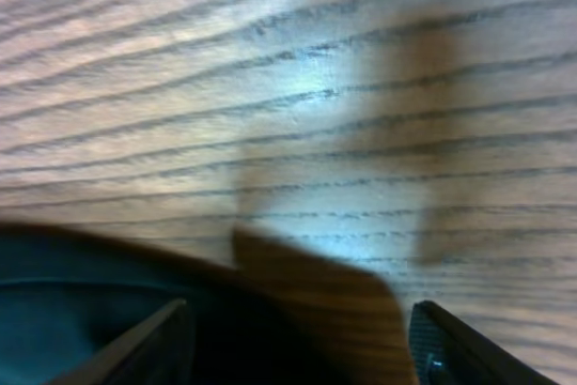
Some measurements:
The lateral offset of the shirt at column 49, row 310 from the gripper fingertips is 10 centimetres left.
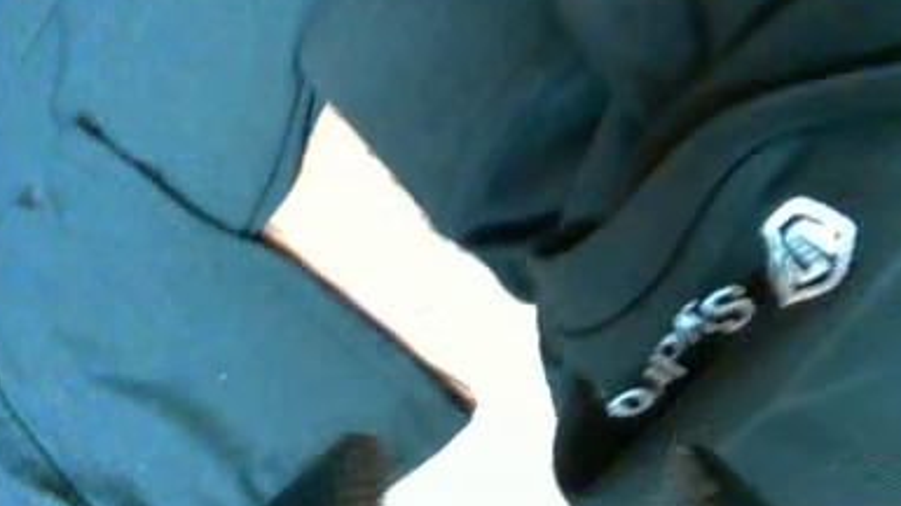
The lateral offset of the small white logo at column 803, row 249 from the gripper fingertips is 5 centimetres right.
